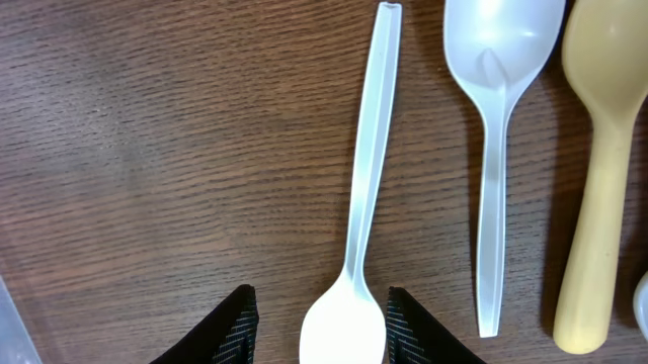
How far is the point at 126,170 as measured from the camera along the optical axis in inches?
5.15

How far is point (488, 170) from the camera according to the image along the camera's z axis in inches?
5.06

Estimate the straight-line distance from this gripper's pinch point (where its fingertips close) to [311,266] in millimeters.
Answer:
47

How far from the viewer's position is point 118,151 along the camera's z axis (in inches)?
5.07

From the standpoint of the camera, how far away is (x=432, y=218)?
0.443ft

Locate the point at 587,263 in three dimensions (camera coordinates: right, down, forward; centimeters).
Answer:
(10.5, 3.3, 12.8)

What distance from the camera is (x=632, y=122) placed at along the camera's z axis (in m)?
0.112

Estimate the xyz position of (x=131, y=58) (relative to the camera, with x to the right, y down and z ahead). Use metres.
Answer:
(-0.070, -0.045, 0.120)

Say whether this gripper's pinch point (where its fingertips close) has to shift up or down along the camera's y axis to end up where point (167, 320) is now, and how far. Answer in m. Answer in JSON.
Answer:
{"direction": "down", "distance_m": 0.029}

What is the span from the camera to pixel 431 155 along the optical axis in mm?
128

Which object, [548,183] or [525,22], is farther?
[548,183]

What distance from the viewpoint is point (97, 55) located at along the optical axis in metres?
0.119

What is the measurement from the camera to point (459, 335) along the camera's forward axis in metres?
0.150

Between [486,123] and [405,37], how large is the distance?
4.3cm

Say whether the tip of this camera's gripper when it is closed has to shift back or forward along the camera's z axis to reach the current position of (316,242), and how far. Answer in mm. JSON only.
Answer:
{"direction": "forward", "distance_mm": 44}

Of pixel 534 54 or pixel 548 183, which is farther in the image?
pixel 548 183

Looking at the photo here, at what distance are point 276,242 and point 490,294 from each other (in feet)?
0.316

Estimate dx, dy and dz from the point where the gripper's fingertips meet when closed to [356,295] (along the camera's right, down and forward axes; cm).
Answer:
(1.5, 1.4, 4.4)

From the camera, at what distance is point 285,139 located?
0.127m

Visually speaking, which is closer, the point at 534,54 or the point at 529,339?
the point at 534,54

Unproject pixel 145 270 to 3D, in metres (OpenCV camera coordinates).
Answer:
(-0.077, 0.039, 0.142)

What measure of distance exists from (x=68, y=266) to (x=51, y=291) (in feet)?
0.054

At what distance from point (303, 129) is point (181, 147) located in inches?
1.90

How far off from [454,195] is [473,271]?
0.120ft
